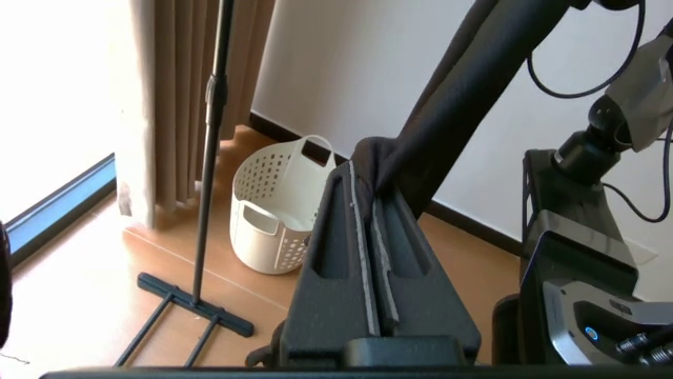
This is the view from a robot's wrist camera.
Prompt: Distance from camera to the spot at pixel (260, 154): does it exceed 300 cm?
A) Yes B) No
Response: B

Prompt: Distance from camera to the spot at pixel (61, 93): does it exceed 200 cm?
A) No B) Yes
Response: A

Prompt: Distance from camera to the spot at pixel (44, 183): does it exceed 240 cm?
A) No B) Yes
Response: A

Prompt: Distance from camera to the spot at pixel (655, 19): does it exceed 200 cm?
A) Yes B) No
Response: B

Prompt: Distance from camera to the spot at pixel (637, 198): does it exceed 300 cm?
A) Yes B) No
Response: B

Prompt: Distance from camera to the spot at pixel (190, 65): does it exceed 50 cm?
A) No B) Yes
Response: B

